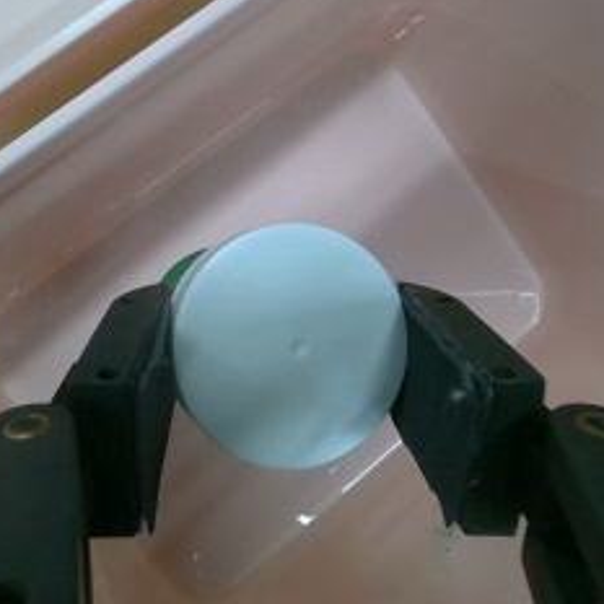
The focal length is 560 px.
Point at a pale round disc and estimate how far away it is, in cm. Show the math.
Location: (286, 330)
Opposite edges: (267, 230), (313, 464)
Size in pixels = √((313 − 267)² + (464 − 230)²) = 238 px
True size ≈ 3.9 cm
Depth = focal length × true size ÷ size in pixels = 560 × 3.9 ÷ 238 = 9.2 cm
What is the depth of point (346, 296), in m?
0.093
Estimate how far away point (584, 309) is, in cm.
22.5
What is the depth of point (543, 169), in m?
0.205
